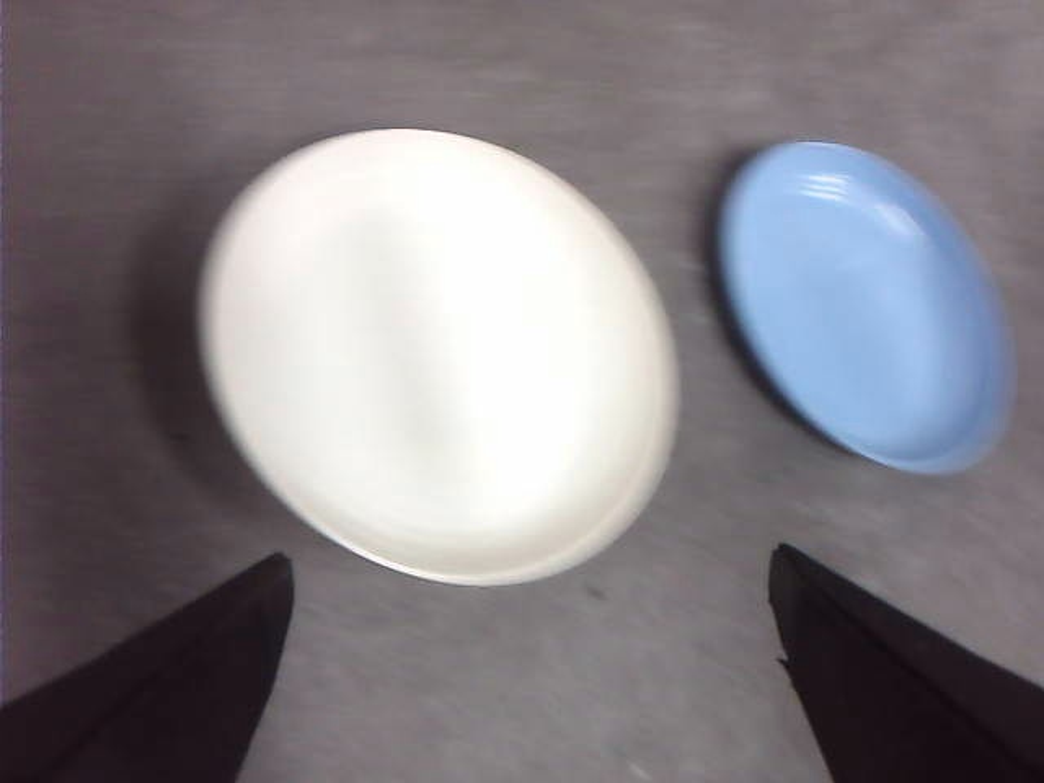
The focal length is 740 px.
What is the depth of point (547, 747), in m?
0.305
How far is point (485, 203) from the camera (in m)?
0.359
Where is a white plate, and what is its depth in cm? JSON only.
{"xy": [441, 351], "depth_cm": 33.7}
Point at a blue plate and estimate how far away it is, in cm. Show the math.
Position in the image: (865, 300)
Opposite edges: (765, 152), (971, 462)
Apparent span = √((971 - 765)² + (462 - 152)²) = 372 px
Physical span ≈ 21.1 cm
Distance from the camera = focal length × physical span / apparent span = 740 × 21.1 / 372 = 42.0 cm
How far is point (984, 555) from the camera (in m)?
0.434
